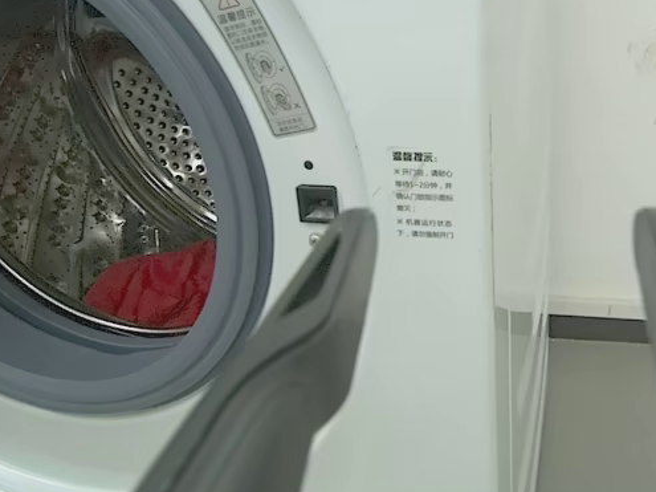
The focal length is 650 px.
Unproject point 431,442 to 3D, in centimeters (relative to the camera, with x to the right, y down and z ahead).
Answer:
(6.1, 11.6, 39.5)

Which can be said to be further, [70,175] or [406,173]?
[70,175]

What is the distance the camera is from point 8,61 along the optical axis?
0.785 m

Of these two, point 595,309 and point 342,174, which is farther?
point 595,309

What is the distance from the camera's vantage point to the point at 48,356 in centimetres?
55.2

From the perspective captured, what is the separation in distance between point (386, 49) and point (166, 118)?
61.7 centimetres

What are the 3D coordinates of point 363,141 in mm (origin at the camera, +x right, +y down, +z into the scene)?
(17, -51, 322)

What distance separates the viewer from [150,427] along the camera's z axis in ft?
1.662

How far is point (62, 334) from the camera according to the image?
59.0 cm

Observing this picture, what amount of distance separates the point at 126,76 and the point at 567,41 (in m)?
0.554

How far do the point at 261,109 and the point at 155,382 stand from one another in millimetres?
215

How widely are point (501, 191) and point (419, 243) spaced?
53 mm

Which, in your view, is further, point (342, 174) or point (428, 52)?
point (342, 174)

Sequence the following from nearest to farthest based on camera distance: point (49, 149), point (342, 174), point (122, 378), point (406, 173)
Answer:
1. point (406, 173)
2. point (342, 174)
3. point (122, 378)
4. point (49, 149)

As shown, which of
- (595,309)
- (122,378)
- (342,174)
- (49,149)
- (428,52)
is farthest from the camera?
(595,309)

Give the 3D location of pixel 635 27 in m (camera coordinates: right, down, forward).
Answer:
(0.400, -0.291, 0.786)

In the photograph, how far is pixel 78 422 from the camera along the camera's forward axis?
532 millimetres

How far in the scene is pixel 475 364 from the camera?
359 millimetres

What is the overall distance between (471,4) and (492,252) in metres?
0.124

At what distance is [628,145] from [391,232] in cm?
65.7

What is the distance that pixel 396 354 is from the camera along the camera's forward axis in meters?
0.374

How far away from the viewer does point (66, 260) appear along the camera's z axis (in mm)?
797

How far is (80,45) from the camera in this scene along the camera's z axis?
86.3cm
